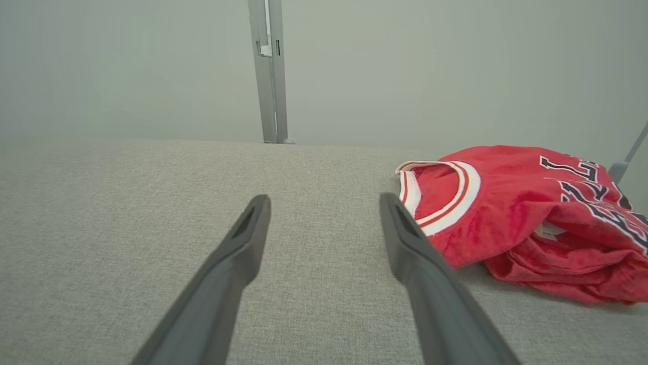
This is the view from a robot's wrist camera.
What distance is pixel <91, 355> from the camera at?
0.178 m, roughly.

Checking: how far is pixel <125, 351> from my camera right now?
Maybe 0.182 m.

I want to know how far pixel <195, 360> is from pixel <247, 193>.
Looks like 0.282 m.

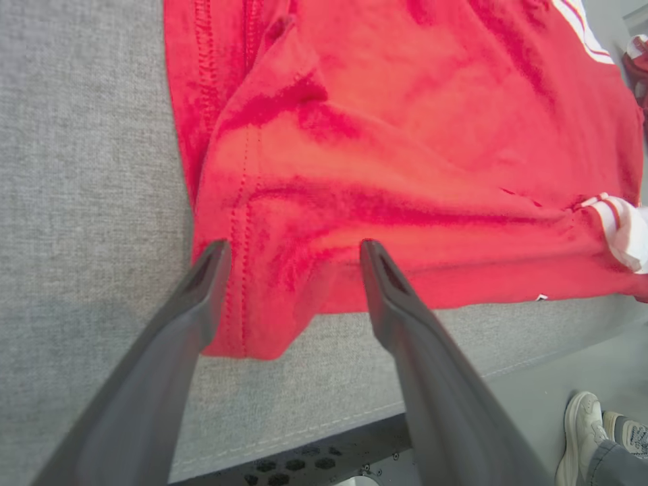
What distance is pixel <232, 382> from the camera at?
0.130 m, roughly.

Checking: how far is pixel <424, 148> from my camera right now?
Maybe 0.173 m.

I want to know how far pixel <331, 346> is from pixel <589, 328>.
Looks like 0.262 m.

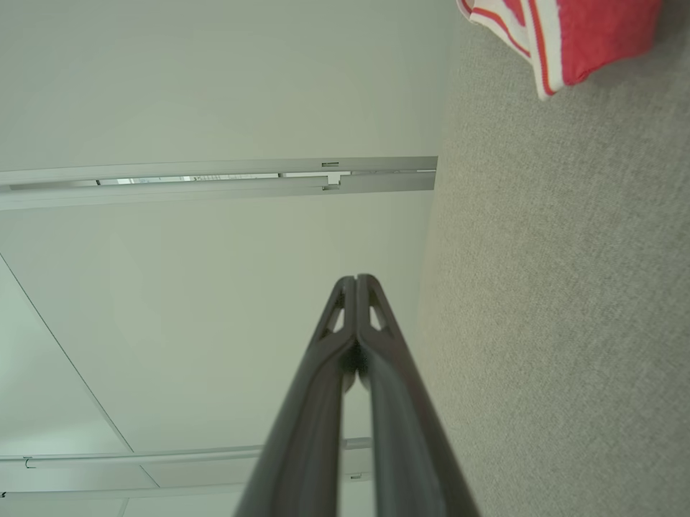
What distance is pixel <650, 294> from the camera at?
0.138 m, roughly.

Checking: how far is pixel <617, 259> from my camera right now?
Maybe 0.153 m.

I want to know how far pixel <23, 192> is from pixel <466, 161>.
Looks like 0.792 m.

